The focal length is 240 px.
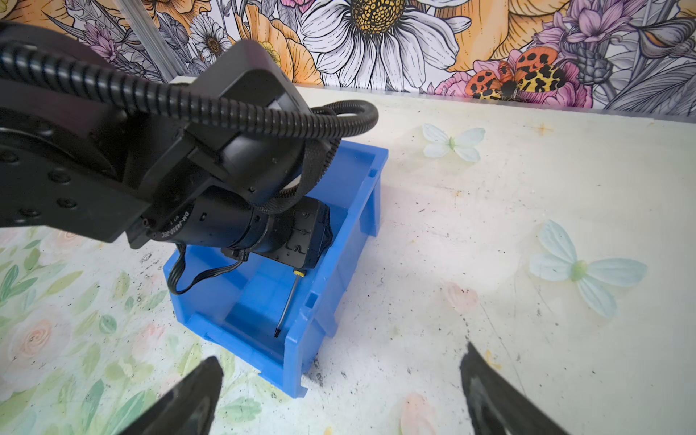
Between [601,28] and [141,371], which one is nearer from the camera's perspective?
[141,371]

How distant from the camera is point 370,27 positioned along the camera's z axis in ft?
1.536

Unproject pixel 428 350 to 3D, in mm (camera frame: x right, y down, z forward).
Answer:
(95, 124, 265)

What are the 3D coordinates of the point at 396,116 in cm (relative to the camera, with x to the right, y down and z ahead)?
(10.7, -20.2, 47.3)

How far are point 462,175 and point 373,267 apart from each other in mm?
200

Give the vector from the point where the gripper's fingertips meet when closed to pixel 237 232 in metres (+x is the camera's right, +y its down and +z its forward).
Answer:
(-0.073, -0.048, 0.078)

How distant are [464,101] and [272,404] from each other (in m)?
0.552

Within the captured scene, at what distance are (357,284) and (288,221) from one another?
0.133 m

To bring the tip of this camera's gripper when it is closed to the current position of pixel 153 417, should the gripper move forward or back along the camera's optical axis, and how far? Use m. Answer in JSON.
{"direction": "back", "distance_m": 0.030}

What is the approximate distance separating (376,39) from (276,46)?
0.810 feet

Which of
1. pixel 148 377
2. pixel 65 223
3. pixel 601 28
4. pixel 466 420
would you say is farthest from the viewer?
pixel 601 28

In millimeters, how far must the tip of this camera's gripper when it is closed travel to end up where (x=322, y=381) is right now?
200

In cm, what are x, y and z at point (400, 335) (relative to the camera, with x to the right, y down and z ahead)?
(6.6, 11.3, 27.6)

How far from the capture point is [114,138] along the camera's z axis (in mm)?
114

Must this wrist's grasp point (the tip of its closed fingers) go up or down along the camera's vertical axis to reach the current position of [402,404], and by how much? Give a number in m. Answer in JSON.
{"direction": "down", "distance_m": 0.115}

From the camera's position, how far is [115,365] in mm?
306

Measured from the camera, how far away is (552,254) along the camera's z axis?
29.9cm

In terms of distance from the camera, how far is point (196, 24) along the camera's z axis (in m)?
0.609

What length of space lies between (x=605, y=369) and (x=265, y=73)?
0.373 m

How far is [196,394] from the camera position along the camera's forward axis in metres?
0.076

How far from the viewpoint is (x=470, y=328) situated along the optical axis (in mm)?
270

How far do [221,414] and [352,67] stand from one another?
61.4cm

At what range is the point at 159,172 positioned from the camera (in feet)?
0.377

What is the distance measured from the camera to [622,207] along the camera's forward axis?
1.041ft

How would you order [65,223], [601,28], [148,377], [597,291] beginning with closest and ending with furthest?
[65,223] → [597,291] → [148,377] → [601,28]

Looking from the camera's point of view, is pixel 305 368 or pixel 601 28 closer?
pixel 305 368
